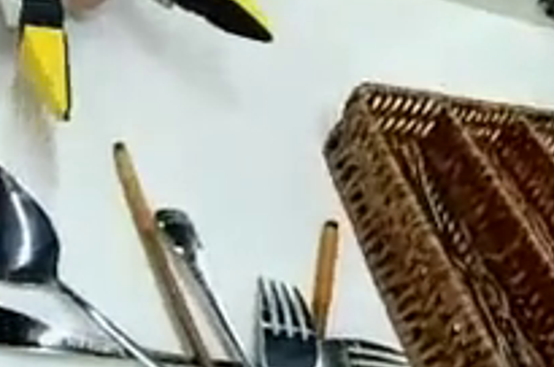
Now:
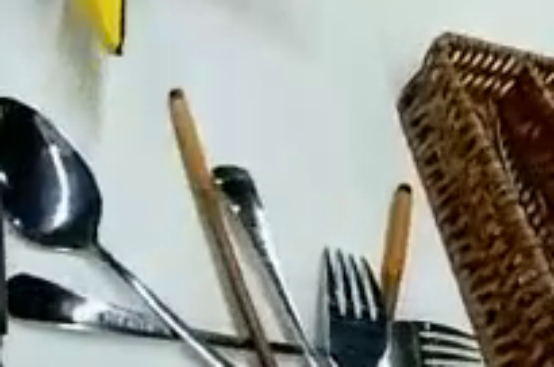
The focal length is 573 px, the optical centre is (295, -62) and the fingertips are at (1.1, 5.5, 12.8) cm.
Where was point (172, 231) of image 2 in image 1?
[122, 268]
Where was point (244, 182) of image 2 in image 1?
[184, 224]
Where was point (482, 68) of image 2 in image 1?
[402, 112]
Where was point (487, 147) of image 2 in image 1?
[402, 183]
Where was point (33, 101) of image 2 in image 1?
out of view
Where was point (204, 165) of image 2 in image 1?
[147, 210]
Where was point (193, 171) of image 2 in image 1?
[137, 215]
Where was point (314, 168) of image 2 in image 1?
[247, 209]
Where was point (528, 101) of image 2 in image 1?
[448, 139]
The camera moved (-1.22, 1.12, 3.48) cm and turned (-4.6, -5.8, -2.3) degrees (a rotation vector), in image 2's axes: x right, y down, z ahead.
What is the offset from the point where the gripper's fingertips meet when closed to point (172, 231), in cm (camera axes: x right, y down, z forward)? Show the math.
In image 1: (122, 268)
Lens distortion: too large to triangulate
Depth by eye ≈ 21.7 cm
Right of the camera ≈ -5.3 cm
Down from the camera ≈ 12.5 cm
Offset = (right, down, depth) - fingertips = (-5.3, 12.5, 21.7) - (1.1, 5.5, 12.8) = (-6.4, 7.0, 8.9) cm
Between the fingers? no
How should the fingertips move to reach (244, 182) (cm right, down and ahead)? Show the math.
In image 1: (184, 224)
Lens distortion: too large to triangulate
Depth by eye ≈ 23.7 cm
Right of the camera ≈ -2.3 cm
Down from the camera ≈ 10.8 cm
Offset = (right, down, depth) - fingertips = (-2.3, 10.8, 23.7) - (1.1, 5.5, 12.8) = (-3.4, 5.3, 10.9) cm
Between the fingers? no
